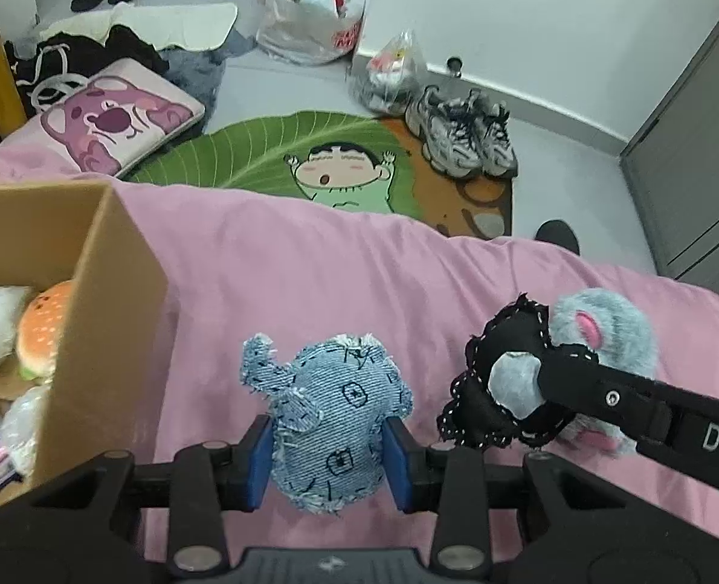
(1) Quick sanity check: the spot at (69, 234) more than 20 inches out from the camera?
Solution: No
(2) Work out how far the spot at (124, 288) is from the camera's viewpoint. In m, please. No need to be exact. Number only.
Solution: 0.17
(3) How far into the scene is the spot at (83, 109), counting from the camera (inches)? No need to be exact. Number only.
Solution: 29
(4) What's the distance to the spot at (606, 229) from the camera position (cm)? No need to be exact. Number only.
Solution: 107
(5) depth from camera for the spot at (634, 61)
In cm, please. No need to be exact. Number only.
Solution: 97
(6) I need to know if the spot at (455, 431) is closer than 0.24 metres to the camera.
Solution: Yes
